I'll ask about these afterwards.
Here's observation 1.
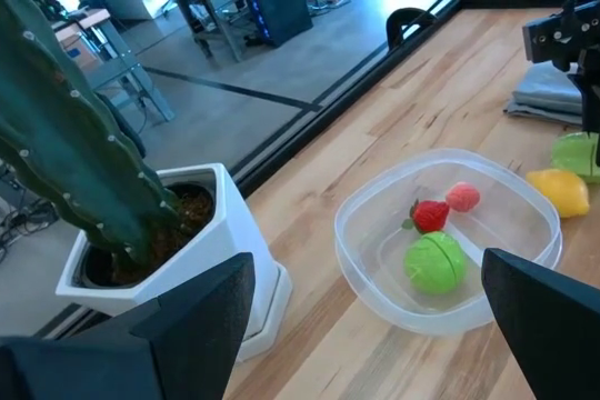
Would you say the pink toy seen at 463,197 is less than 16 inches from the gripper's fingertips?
yes
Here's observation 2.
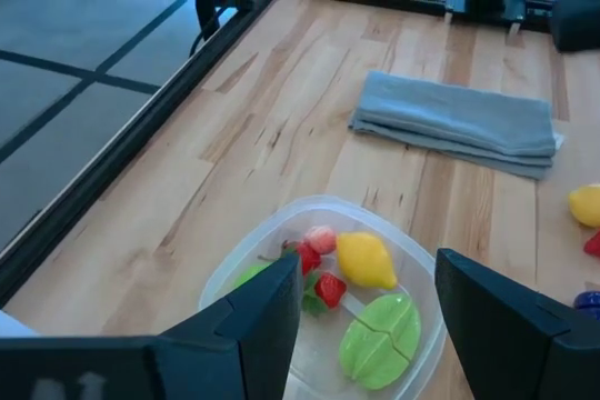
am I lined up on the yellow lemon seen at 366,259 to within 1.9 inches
no
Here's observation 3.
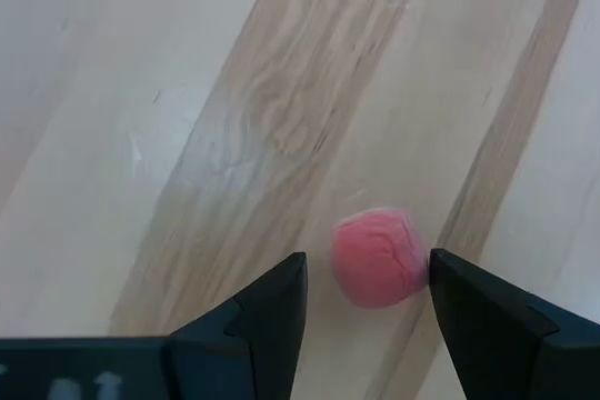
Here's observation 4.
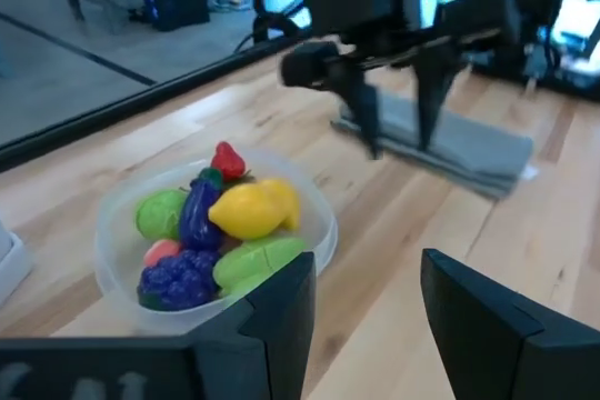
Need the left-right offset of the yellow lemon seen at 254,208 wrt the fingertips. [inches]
left: 2.7 inches
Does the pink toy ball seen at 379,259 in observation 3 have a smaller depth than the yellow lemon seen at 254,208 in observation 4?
yes
